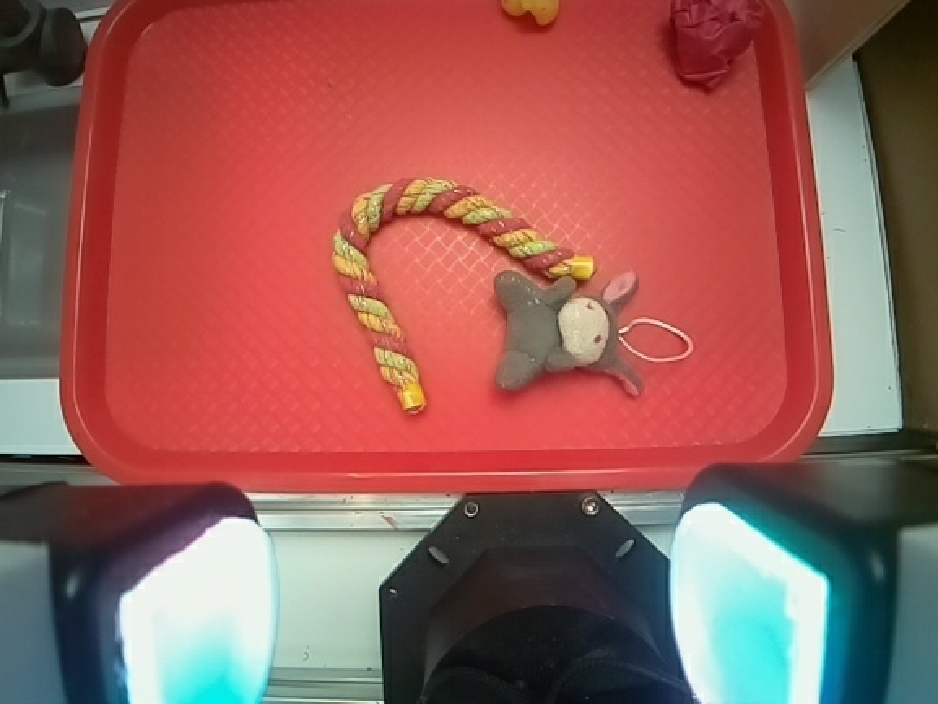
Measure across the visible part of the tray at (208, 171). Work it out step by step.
Actual size ≈ 40.7 cm
Edges: (70, 223), (815, 216)
Apparent size = sqrt((815 - 70)^2 + (223 - 216)^2) = 745 px
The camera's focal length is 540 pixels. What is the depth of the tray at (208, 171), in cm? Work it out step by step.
Depth = focal length * actual size / apparent size = 540 * 40.7 / 745 = 29.5 cm
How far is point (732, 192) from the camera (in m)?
0.295
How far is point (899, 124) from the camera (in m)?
0.284
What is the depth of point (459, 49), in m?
0.307
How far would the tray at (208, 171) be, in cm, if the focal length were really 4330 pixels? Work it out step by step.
Depth = focal length * actual size / apparent size = 4330 * 40.7 / 745 = 236.6 cm
